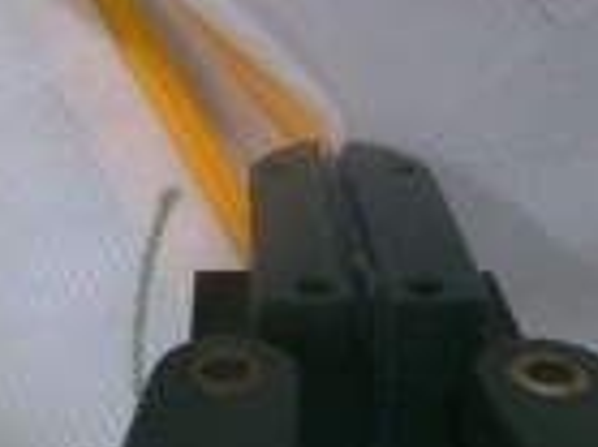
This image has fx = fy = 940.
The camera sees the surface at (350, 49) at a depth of 11.5 cm.
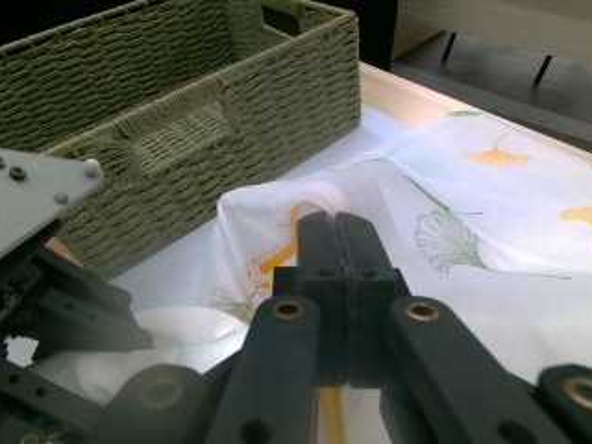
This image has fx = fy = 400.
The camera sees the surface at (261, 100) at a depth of 34.5 cm.
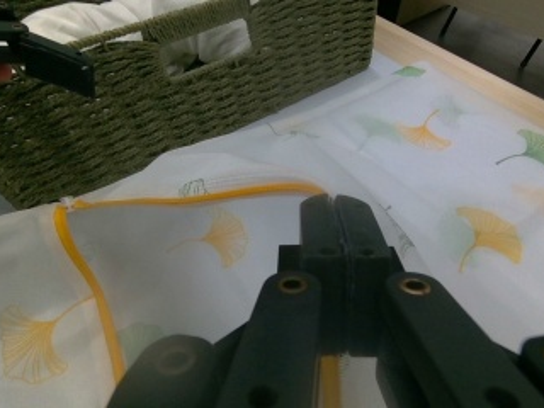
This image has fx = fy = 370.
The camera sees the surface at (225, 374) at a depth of 5.8 cm.
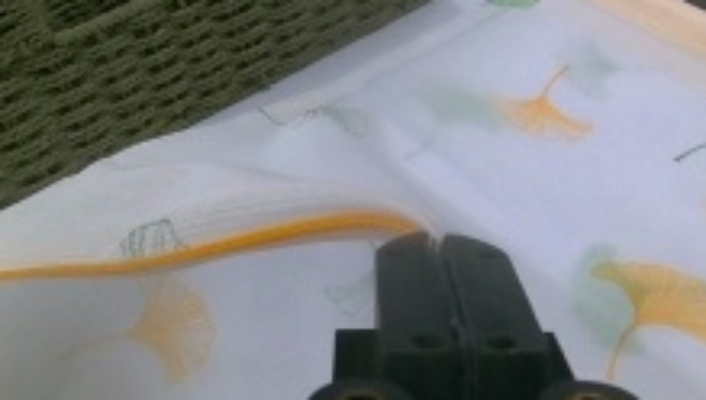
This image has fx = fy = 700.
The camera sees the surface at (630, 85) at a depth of 37.1 cm.
